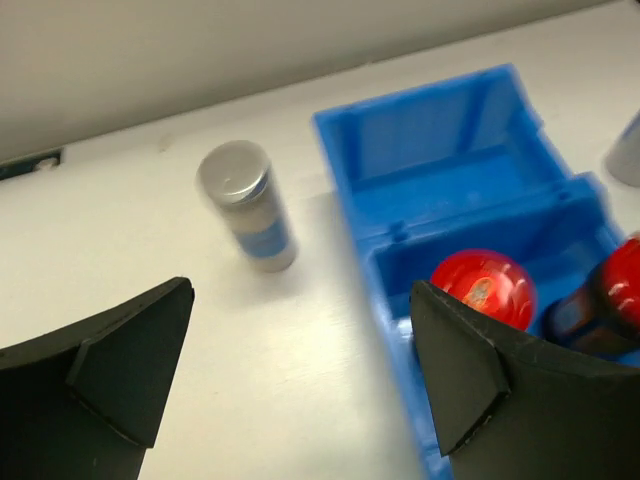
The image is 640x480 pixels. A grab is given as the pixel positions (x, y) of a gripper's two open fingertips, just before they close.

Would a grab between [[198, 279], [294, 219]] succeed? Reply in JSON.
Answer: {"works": false, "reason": "misses"}

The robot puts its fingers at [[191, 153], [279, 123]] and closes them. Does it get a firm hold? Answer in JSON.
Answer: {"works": false, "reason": "misses"}

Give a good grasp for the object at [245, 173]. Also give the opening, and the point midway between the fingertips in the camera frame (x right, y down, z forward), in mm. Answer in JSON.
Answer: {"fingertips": [[198, 209], [284, 170]], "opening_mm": 82, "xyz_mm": [-62, -47, 343]}

